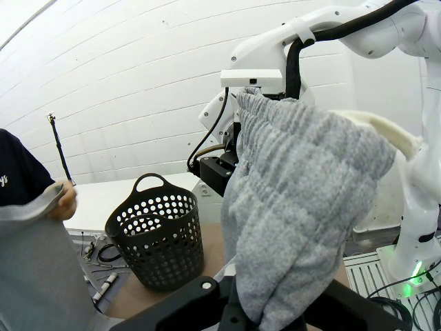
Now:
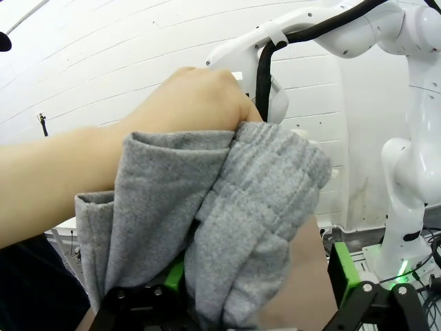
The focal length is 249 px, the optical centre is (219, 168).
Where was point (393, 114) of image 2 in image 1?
[404, 113]
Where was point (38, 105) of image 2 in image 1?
[45, 106]
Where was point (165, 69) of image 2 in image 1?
[176, 68]
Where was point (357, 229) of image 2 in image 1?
[368, 229]
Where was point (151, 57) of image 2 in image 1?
[161, 57]
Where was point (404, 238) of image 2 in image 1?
[419, 240]
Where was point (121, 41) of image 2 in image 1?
[130, 40]
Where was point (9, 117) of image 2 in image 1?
[18, 118]
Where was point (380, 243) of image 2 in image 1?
[394, 243]
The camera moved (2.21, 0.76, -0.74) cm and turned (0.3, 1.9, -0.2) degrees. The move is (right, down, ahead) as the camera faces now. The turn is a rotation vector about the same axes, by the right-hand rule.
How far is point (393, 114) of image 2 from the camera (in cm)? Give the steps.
Match in image 1: (404, 113)
Lens distortion: too large to triangulate
Estimated depth: about 143.7 cm
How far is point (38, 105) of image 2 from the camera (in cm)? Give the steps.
Match in image 1: (45, 106)
Lens distortion: too large to triangulate
Estimated depth: about 187.3 cm
